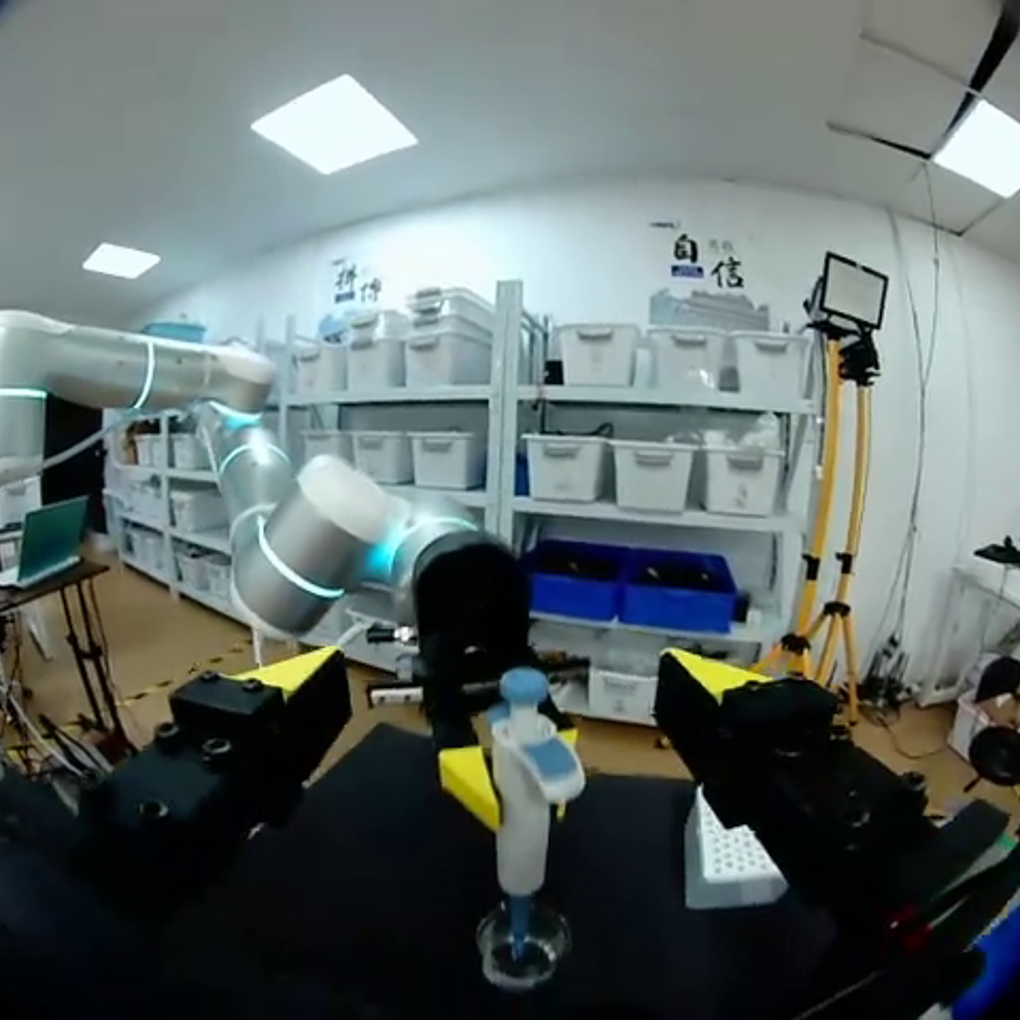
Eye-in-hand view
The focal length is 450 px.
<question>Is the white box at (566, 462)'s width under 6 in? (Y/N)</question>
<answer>N</answer>
